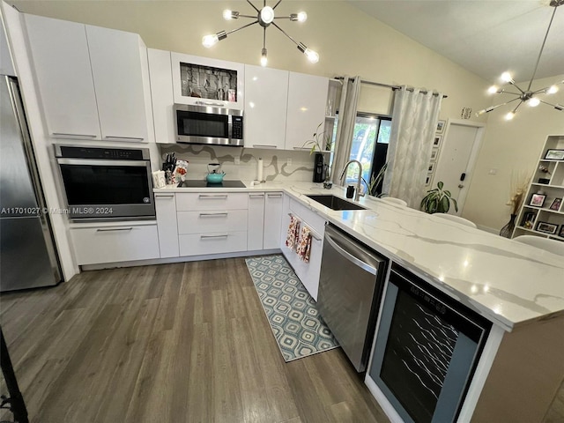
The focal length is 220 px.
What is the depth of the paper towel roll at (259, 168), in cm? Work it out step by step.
Opposite edges: (260, 158), (259, 182)
True size ≈ 31.7 cm
Apparent size = √((260 − 259)² + (182 − 158)²) = 24 px
Distance from the camera = focal length × true size / apparent size = 220 × 31.7 / 24 = 290.6 cm
